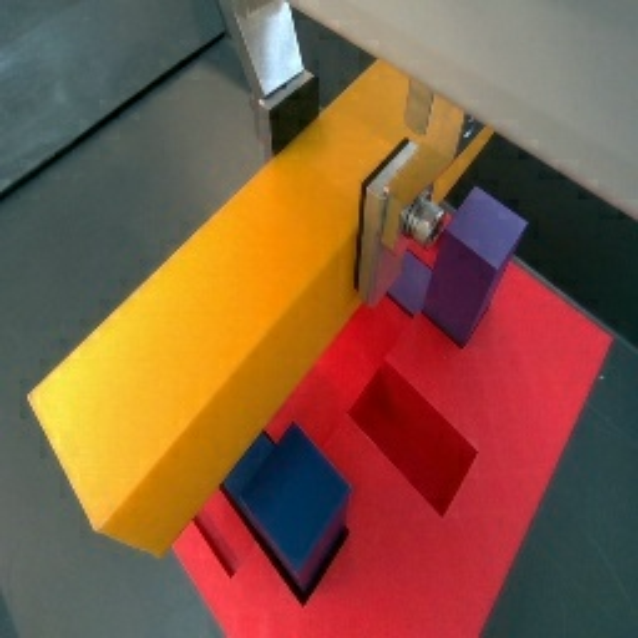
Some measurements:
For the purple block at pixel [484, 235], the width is 0.030 m.
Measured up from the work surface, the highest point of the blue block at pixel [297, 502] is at 0.109 m.
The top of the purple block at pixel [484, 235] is 0.109 m above the work surface.
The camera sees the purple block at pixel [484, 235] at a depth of 0.191 m.
